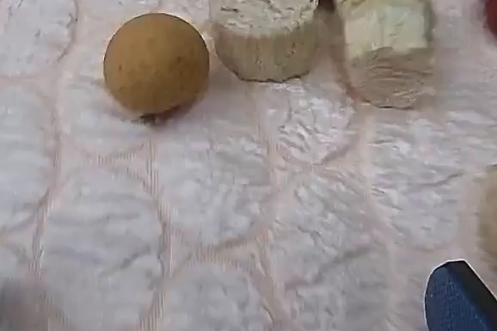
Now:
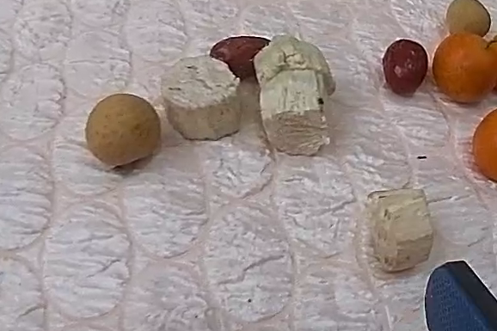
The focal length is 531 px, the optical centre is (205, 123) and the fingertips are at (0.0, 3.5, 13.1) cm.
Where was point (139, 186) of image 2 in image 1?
[177, 144]
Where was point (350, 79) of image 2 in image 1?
[444, 14]
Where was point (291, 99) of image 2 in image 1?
[389, 32]
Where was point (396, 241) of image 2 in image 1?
out of view
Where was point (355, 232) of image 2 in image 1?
[464, 217]
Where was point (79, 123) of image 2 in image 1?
[95, 54]
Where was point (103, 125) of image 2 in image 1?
[129, 57]
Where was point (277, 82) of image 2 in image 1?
[368, 9]
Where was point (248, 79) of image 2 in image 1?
[324, 4]
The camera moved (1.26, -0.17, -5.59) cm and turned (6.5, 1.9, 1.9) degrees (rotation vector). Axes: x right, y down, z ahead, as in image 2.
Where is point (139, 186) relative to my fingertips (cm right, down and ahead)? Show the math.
Match in image 1: (177, 144)
Lens distortion: small
Corrected for the turn = (177, 144) rotated by (-6.5, -1.9, -1.9) degrees = (161, 206)
Shift in x = 161 − 139 = 22 px
Pixels from centre = 161 − 205 = -44 px
Depth = (focal length × move right − pixels from centre × move ahead) ÷ shift = (531 × 1.26 − (-44) × (-5.59)) ÷ 22 = (669.06 − 245.96) ÷ 22 = 423.1 ÷ 22 = 19.2 cm
Right of the camera = (x − centre x) × depth ÷ focal length = (139 − 205) × 19.2 ÷ 531 = -2.4 cm
Down from the camera = (y − centre y) × depth ÷ focal length = (186 − 123) × 19.2 ÷ 531 = 2.3 cm
Offset = (right, down, depth) − fingertips = (-2.4, 2.3, 19.2) − (0.0, 3.5, 13.1) = (-2.4, -1.2, 6.1) cm
Would closing now pinch that exact spot? no
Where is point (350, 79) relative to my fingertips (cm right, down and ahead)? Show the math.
Match in image 1: (444, 14)
Lens distortion: too large to triangulate
Depth ≈ 23.8 cm
Right of the camera ≈ 6.7 cm
Down from the camera ≈ -2.0 cm
Offset = (right, down, depth) − fingertips = (6.7, -2.0, 23.8) − (0.0, 3.5, 13.1) = (6.7, -5.5, 10.7) cm
Would closing now pinch that exact spot? no
